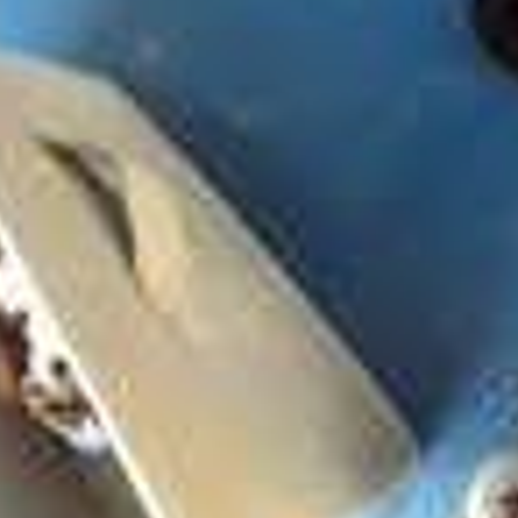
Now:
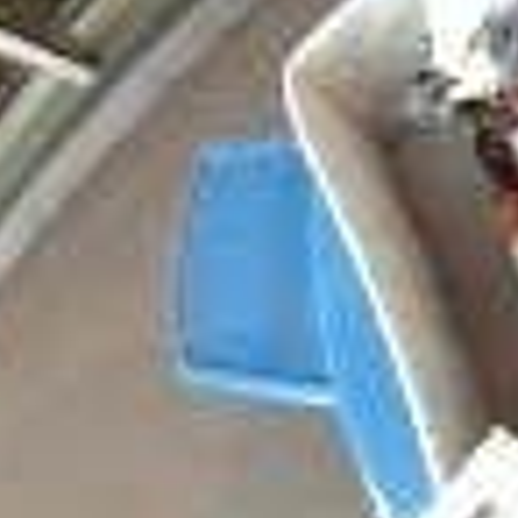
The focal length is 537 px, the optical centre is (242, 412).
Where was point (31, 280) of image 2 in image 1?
out of view
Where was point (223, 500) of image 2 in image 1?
out of view
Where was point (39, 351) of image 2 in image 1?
out of view
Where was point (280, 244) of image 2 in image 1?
hidden
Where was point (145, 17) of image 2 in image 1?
out of view
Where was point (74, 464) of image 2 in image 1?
out of view
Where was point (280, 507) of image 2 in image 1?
out of view
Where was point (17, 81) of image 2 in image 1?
out of view
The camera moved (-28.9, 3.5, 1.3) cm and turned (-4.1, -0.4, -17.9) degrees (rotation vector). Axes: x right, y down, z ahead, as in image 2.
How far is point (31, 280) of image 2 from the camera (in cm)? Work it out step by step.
Match in image 1: out of view, so can't triangulate
Depth by eye ≈ 219.6 cm
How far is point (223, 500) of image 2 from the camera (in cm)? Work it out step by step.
Match in image 1: out of view, so can't triangulate
Depth by eye ≈ 157.5 cm
